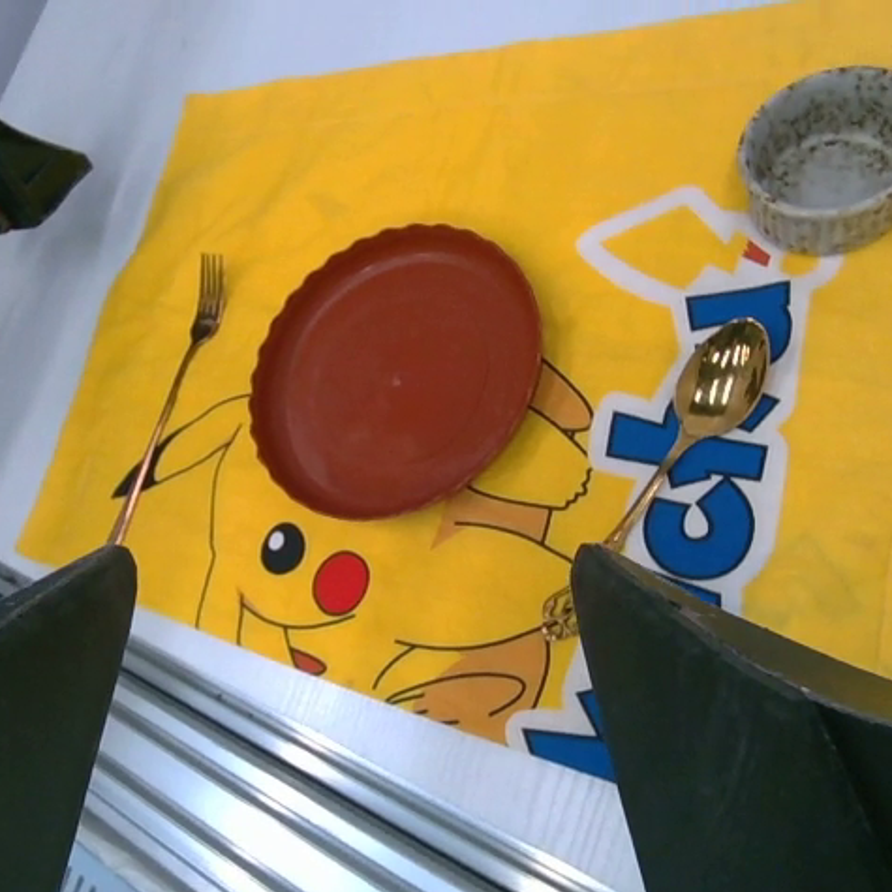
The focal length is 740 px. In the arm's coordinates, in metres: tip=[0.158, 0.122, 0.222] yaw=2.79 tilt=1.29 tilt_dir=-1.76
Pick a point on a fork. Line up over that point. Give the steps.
Fork: at (209, 310)
Where the gripper would land: (580, 659)
Error right in the picture: about -0.226 m
Error up in the picture: about 0.241 m
Picture right, in the arm's axes = (cos(yaw), sin(yaw)) = (cos(2.79), sin(2.79)) = (-0.939, 0.344)
Picture up, in the arm's axes = (-sin(yaw), cos(yaw)) = (-0.344, -0.939)
Move = error right * picture right + error up * picture up = -0.226 * (-0.939, 0.344) + 0.241 * (-0.344, -0.939) = (0.129, -0.304) m
New position = tip + move = (0.158, 0.122) + (0.129, -0.304) = (0.287, -0.182) m
Length of the move = sqrt(0.129^2 + (-0.304)^2) = 0.330 m
Lined up before the move (within 0.02 m)? 0.330 >= 0.02, so no
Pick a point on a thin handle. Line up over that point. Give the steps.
Thin handle: at (141, 474)
Where the gripper would land: (580, 659)
Error right in the picture: about -0.275 m
Error up in the picture: about 0.131 m
Picture right, in the arm's axes = (cos(yaw), sin(yaw)) = (cos(2.79), sin(2.79)) = (-0.939, 0.344)
Picture up, in the arm's axes = (-sin(yaw), cos(yaw)) = (-0.344, -0.939)
Move = error right * picture right + error up * picture up = -0.275 * (-0.939, 0.344) + 0.131 * (-0.344, -0.939) = (0.213, -0.218) m
New position = tip + move = (0.158, 0.122) + (0.213, -0.218) = (0.371, -0.096) m
Length of the move = sqrt(0.213^2 + (-0.218)^2) = 0.305 m
Lined up before the move (within 0.02 m)? 0.305 >= 0.02, so no
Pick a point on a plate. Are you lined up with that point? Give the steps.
Plate: at (397, 370)
Where the gripper would land: (580, 659)
Error right in the picture: about -0.085 m
Error up in the picture: about 0.162 m
Picture right, in the arm's axes = (cos(yaw), sin(yaw)) = (cos(2.79), sin(2.79)) = (-0.939, 0.344)
Picture up, in the arm's axes = (-sin(yaw), cos(yaw)) = (-0.344, -0.939)
Move = error right * picture right + error up * picture up = -0.085 * (-0.939, 0.344) + 0.162 * (-0.344, -0.939) = (0.024, -0.181) m
New position = tip + move = (0.158, 0.122) + (0.024, -0.181) = (0.182, -0.059) m
Length of the move = sqrt(0.024^2 + (-0.181)^2) = 0.183 m
Lined up (within 0.02 m)? 0.183 >= 0.02, so no
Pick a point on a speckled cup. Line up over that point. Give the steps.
Speckled cup: at (834, 154)
Where the gripper would land: (580, 659)
Error right in the picture: about 0.140 m
Error up in the picture: about 0.216 m
Picture right, in the arm's axes = (cos(yaw), sin(yaw)) = (cos(2.79), sin(2.79)) = (-0.939, 0.344)
Picture up, in the arm's axes = (-sin(yaw), cos(yaw)) = (-0.344, -0.939)
Move = error right * picture right + error up * picture up = 0.140 * (-0.939, 0.344) + 0.216 * (-0.344, -0.939) = (-0.206, -0.155) m
New position = tip + move = (0.158, 0.122) + (-0.206, -0.155) = (-0.048, -0.033) m
Length of the move = sqrt((-0.206)^2 + (-0.155)^2) = 0.258 m
Lined up before the move (within 0.02 m)? 0.258 >= 0.02, so no
